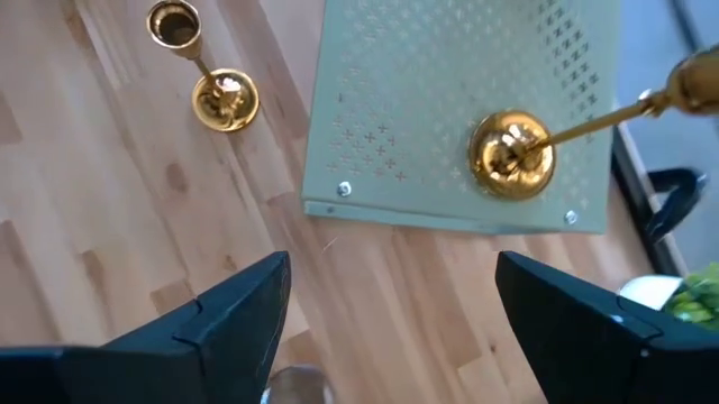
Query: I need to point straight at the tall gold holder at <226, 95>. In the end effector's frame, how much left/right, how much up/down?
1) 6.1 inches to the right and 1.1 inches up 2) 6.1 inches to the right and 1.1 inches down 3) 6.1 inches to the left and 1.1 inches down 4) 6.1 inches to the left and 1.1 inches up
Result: 4
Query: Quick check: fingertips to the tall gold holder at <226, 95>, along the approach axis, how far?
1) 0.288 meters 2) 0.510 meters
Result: 1
